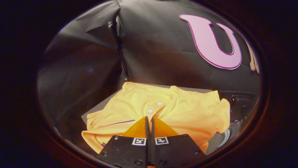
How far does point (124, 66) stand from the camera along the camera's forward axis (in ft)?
1.212

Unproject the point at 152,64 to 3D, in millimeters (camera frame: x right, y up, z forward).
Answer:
(7, 112, 322)

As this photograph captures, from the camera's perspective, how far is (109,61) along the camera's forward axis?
11.88 inches

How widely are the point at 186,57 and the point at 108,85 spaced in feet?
1.191

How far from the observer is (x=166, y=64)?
0.980 feet

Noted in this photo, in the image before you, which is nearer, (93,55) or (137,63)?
(93,55)

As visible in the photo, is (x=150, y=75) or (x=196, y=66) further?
(x=150, y=75)

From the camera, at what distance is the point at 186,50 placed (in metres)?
0.233

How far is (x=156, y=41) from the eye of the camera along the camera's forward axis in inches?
9.99

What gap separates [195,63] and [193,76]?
59mm

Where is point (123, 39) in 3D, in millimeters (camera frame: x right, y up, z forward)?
(-141, 270, 295)

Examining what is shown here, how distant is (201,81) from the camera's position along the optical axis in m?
0.270

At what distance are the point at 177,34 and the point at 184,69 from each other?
0.164 meters

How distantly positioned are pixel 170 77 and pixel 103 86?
306 mm

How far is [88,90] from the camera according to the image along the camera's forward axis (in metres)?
0.243

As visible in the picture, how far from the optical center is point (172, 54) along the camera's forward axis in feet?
0.867
